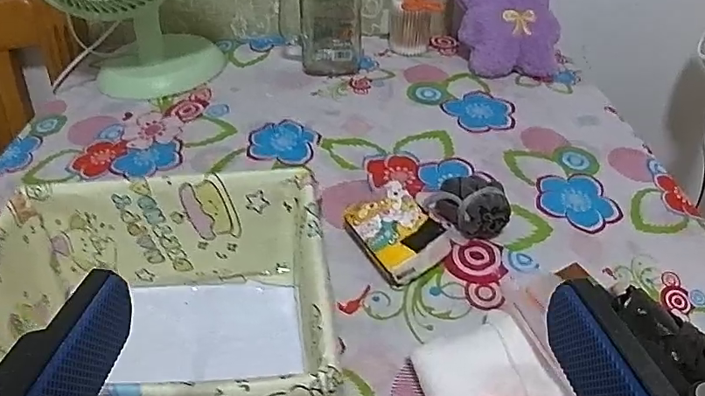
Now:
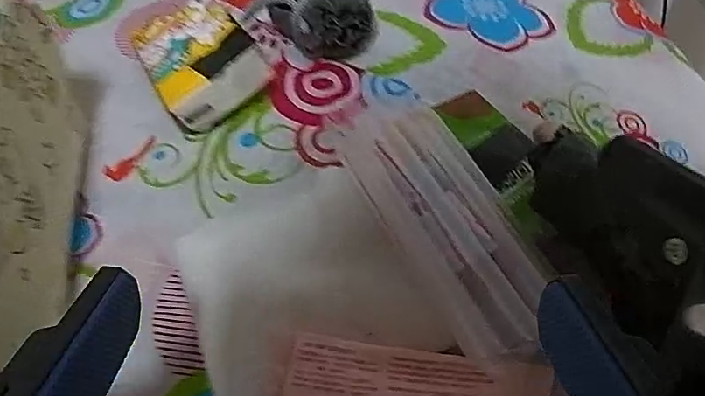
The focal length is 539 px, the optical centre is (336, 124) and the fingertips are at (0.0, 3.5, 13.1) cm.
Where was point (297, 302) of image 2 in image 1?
[490, 383]
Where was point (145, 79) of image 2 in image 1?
[355, 246]
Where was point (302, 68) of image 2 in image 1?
[461, 244]
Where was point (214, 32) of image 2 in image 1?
[413, 220]
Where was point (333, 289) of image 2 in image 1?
[509, 376]
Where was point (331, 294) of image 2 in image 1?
[507, 378]
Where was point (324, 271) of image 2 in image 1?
[503, 367]
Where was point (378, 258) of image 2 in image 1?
[531, 359]
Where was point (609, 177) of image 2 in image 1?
[659, 313]
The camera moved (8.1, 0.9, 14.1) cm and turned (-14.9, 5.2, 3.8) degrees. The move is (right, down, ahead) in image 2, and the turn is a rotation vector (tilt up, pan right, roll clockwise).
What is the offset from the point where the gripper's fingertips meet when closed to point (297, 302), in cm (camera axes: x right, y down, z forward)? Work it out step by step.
Same point in image 1: (490, 383)
Lens distortion: too large to triangulate
Depth: about 16.8 cm
Right of the camera: about -1.2 cm
Down from the camera: about 5.8 cm
From the fingertips = (right, down, depth) - fingertips = (-1.2, 5.8, 16.8) - (0.0, 3.5, 13.1) = (-1.2, 2.3, 3.7) cm
Between the fingers? no
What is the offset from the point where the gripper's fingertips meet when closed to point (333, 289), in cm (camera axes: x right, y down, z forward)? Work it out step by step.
Same point in image 1: (509, 376)
Lens distortion: too large to triangulate
Depth: about 17.0 cm
Right of the camera: about -0.1 cm
Down from the camera: about 5.4 cm
From the fingertips = (right, down, depth) - fingertips = (-0.1, 5.4, 17.0) - (0.0, 3.5, 13.1) = (-0.1, 1.9, 3.9) cm
Between the fingers? no
